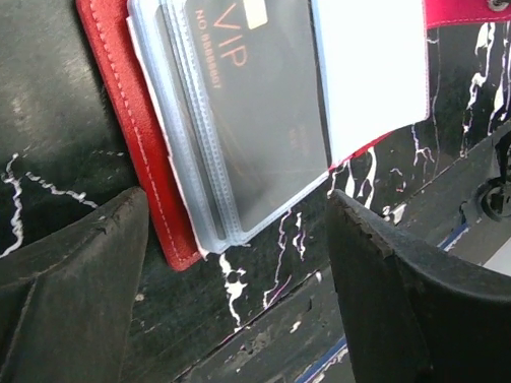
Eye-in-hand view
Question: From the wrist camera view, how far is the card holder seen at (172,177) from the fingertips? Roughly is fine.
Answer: 2 centimetres.

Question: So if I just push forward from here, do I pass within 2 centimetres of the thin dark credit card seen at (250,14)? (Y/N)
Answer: N

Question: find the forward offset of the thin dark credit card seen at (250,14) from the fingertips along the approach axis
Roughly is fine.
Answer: 4 centimetres from the fingertips.

